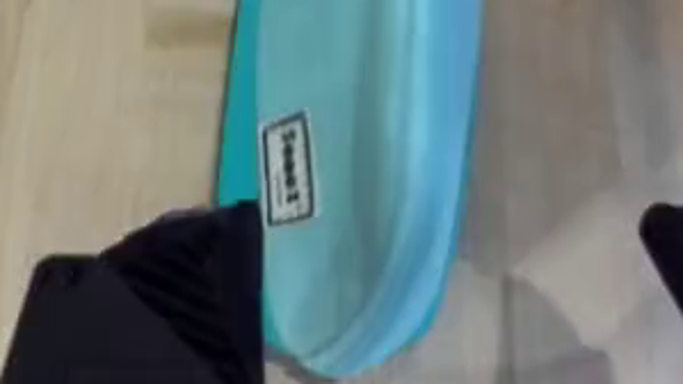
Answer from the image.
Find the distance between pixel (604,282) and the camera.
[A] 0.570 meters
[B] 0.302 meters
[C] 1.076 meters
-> B
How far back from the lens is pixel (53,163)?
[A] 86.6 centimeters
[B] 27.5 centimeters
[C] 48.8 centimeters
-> B
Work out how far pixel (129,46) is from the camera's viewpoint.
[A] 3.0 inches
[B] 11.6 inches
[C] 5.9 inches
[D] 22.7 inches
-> B
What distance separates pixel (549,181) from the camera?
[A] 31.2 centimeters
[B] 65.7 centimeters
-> A
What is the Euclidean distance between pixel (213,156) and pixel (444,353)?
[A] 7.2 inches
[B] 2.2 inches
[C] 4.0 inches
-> C
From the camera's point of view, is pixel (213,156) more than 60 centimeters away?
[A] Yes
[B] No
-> B
